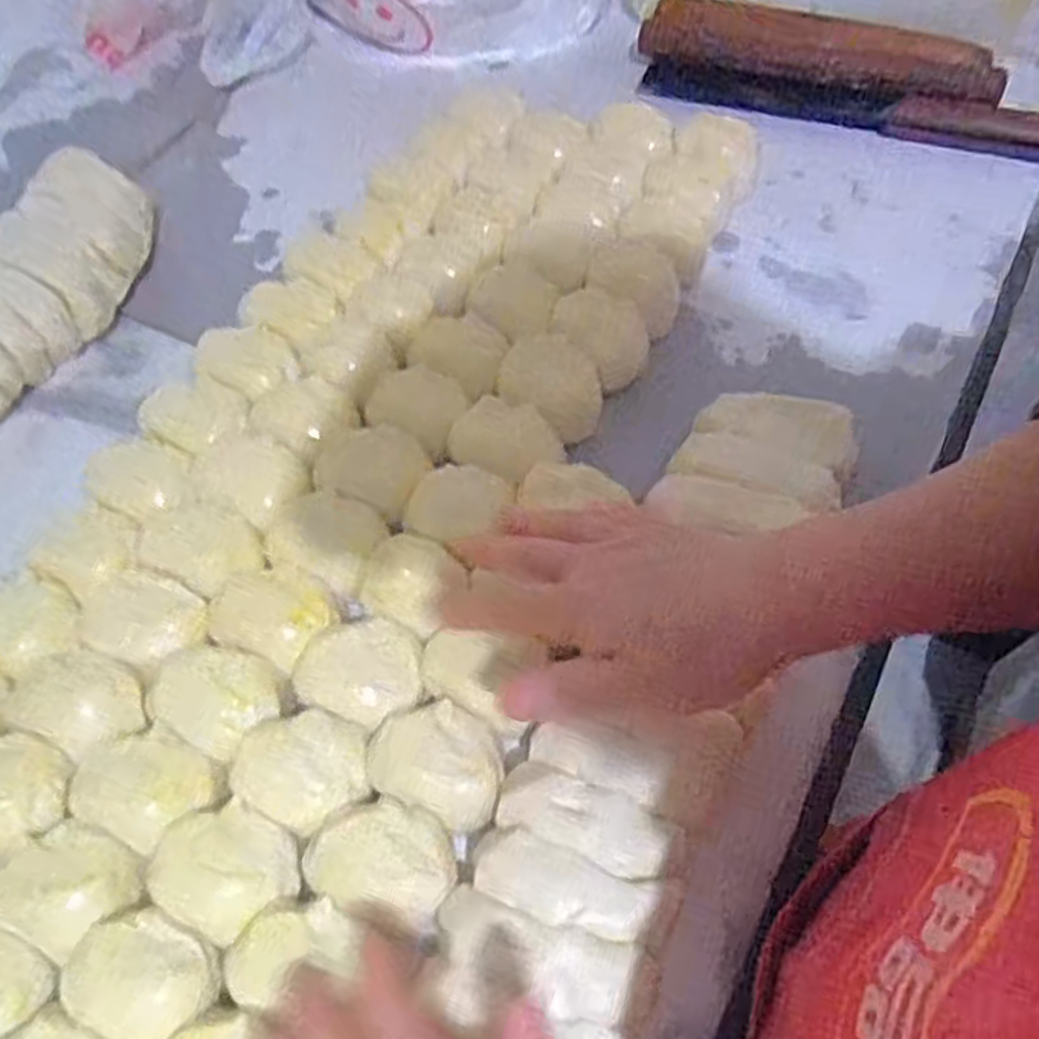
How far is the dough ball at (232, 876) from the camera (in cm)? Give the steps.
Opposite edges: (162, 913), (277, 825)
True size ≈ 6.0 cm
Apparent size = √((277 − 162)² + (913 − 825)²) = 145 px
Focal length ≈ 850 px
Distance from the camera = focal length × true size / apparent size = 850 × 6.0 / 145 = 35.2 cm
